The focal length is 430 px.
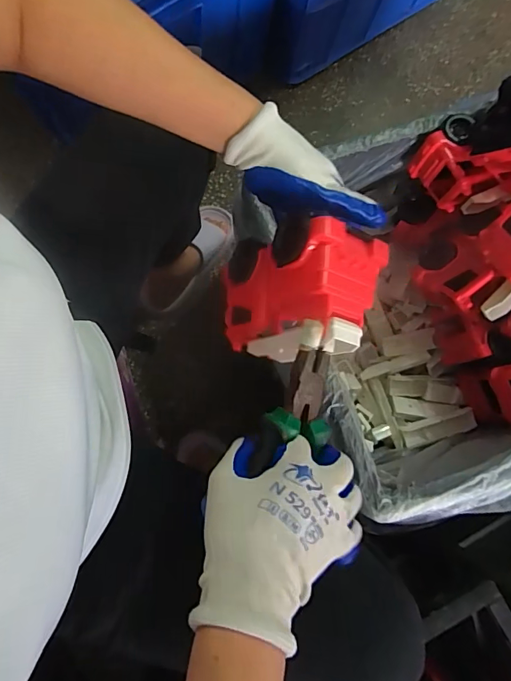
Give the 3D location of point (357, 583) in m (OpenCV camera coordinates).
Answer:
(0.092, 0.225, 0.450)

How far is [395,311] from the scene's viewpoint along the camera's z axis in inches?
29.57

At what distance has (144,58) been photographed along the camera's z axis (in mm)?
279

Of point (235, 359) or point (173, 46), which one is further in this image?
point (235, 359)

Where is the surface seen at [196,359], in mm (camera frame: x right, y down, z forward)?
(-125, 27, 842)

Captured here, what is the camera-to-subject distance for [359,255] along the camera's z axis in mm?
342

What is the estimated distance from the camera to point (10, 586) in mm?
202

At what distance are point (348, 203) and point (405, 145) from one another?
297 mm

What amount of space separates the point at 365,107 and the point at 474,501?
0.825m

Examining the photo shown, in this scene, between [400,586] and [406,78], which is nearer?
[400,586]

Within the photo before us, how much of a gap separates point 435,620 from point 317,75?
1.014m

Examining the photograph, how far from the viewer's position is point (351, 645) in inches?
16.70

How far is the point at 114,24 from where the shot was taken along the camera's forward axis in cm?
26.5

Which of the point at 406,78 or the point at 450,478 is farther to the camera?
the point at 406,78

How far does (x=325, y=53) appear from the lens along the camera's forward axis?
0.895m

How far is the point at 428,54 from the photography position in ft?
3.205

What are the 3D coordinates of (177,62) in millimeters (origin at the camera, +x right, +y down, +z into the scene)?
(-59, -207, 288)

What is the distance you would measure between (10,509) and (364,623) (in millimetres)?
352

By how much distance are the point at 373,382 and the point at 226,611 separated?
0.533 meters

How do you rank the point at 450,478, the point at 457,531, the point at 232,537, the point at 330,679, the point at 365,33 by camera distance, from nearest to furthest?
1. the point at 232,537
2. the point at 330,679
3. the point at 450,478
4. the point at 457,531
5. the point at 365,33

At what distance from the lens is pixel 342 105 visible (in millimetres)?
945

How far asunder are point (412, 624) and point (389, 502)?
0.334 feet

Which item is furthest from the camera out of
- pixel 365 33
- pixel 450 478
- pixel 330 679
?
pixel 365 33
